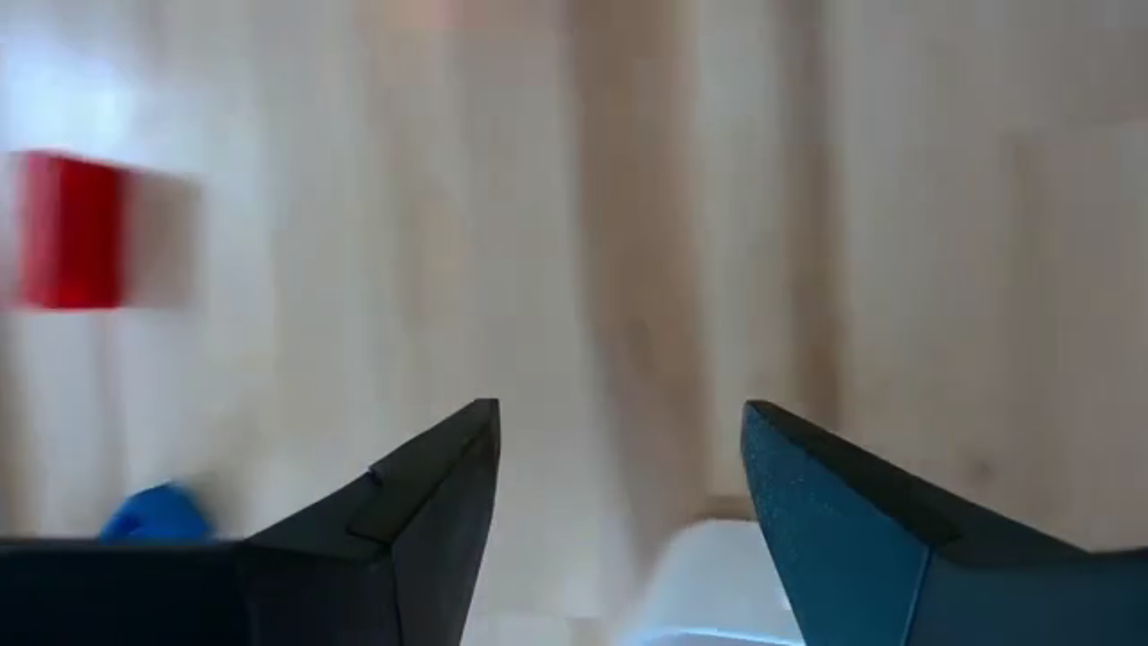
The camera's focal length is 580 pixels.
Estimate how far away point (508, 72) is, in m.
0.21
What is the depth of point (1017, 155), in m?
0.17
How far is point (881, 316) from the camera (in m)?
0.18
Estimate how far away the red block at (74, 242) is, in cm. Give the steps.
Physical span ≈ 6.1 cm
Opposite edges: (74, 158), (74, 307)
Apparent span = 307 - 158 = 149 px
Distance from the camera = focal length · physical span / apparent span = 580 · 6.1 / 149 = 23.7 cm
